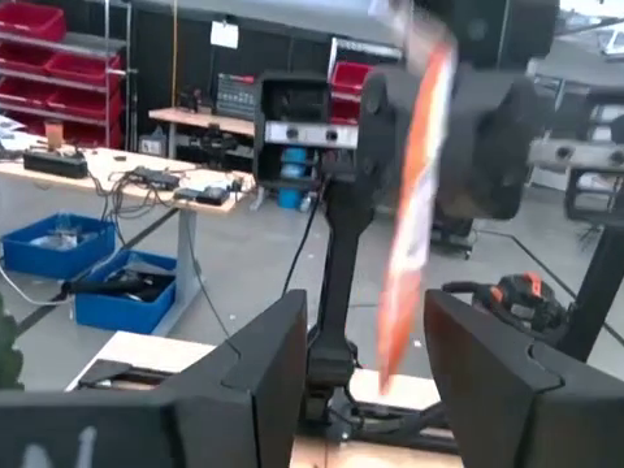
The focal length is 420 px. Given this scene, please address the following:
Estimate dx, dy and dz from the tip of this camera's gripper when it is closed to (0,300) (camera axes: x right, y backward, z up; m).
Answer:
(-0.238, -0.199, -0.028)

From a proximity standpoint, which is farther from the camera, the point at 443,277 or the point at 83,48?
the point at 83,48

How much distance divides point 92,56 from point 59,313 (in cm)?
297.0

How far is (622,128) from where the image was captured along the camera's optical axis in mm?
181

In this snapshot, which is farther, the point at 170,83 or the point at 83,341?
the point at 170,83

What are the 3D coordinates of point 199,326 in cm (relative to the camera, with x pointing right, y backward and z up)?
(-61.9, -234.8, -51.4)

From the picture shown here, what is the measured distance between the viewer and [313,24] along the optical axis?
4.48 metres

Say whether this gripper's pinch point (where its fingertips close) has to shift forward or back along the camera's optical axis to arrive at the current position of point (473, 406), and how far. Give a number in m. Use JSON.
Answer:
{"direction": "back", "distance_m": 0.032}

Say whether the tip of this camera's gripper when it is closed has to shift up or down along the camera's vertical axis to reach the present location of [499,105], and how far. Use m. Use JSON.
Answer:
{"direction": "up", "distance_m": 0.069}

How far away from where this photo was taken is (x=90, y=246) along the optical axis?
8.608 ft

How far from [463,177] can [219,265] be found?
3015mm

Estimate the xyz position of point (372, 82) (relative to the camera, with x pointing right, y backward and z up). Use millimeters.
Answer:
(26, -182, 66)

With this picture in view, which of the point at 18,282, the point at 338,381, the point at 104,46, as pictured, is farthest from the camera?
the point at 104,46

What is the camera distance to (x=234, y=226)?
3.84 m

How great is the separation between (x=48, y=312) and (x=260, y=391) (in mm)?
2631

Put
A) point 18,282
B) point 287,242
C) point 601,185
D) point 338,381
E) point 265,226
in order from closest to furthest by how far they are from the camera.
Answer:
1. point 601,185
2. point 338,381
3. point 18,282
4. point 287,242
5. point 265,226

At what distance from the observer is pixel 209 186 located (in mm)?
2048

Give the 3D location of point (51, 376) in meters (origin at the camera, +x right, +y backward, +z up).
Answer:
(-1.123, -1.842, -0.615)

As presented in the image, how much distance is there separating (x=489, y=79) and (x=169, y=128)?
453.3cm

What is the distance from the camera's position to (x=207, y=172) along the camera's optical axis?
232.0 centimetres

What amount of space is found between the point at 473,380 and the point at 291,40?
15.898ft

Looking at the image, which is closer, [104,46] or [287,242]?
[287,242]

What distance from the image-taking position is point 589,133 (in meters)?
0.18

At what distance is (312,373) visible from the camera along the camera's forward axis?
2.062ft

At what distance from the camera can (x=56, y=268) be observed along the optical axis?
252.3 cm

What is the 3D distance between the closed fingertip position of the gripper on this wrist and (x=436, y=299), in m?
0.02

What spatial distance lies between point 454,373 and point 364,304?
9.755ft
